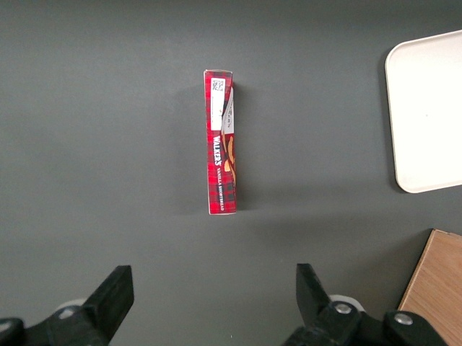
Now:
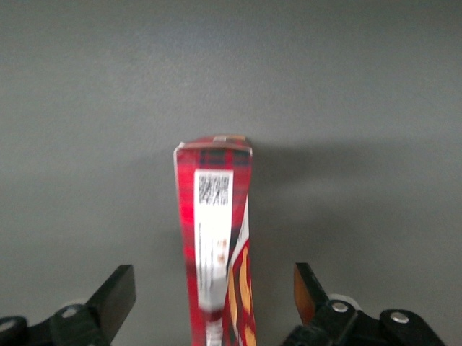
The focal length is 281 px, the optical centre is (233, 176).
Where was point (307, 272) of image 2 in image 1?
on the gripper
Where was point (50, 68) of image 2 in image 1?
[139, 45]
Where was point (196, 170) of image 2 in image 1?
[212, 77]
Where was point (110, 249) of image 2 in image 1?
[162, 139]
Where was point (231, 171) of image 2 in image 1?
[224, 78]
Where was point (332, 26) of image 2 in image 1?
[274, 28]
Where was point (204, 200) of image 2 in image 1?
[214, 89]
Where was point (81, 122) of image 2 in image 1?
[152, 72]
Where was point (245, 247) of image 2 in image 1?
[232, 137]
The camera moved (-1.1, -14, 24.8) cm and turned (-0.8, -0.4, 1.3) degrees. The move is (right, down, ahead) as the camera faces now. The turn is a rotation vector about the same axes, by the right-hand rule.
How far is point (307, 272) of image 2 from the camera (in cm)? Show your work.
In image 1: it moves with the camera, so can't triangulate
Depth by eye ≈ 13.3 cm
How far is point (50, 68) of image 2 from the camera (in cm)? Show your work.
In image 1: (139, 45)
Lens distortion: small
Without the rotation = (139, 45) rotated by (0.8, 0.4, -1.3) degrees = (138, 43)
Parallax in x = 138 - 50 = 88 px
Pixels from centre = 138 - 233 = -95 px
Depth = (focal length * move right - pixels from centre * move ahead) / parallax = (281 * (-1.1) - (-95) * 24.8) / 88 = (-309.1 - (-2356)) / 88 = 2046.9 / 88 = 23.3 cm
